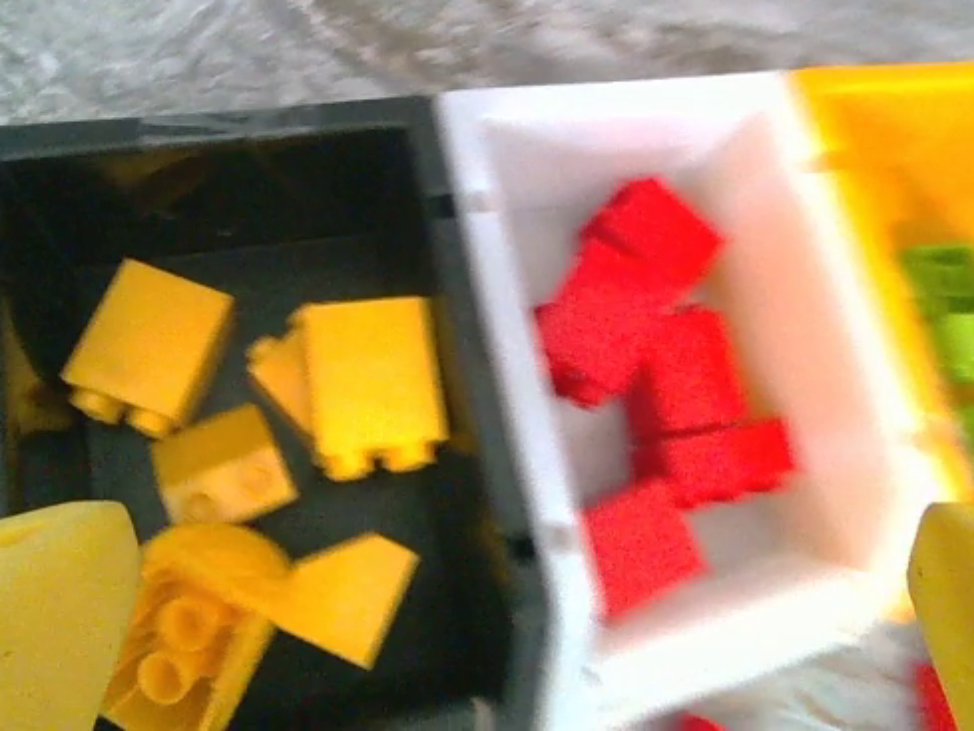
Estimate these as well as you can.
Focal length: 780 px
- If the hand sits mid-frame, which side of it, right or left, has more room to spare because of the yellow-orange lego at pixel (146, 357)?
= right
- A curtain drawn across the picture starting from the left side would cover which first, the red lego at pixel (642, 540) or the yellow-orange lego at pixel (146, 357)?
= the yellow-orange lego
